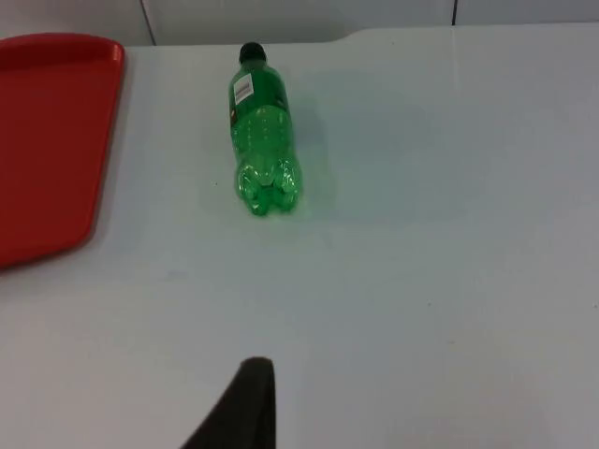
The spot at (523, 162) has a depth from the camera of 0.55 m.
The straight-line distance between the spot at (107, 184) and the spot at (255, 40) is 0.32 m.
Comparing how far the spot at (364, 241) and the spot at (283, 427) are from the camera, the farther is the spot at (364, 241).
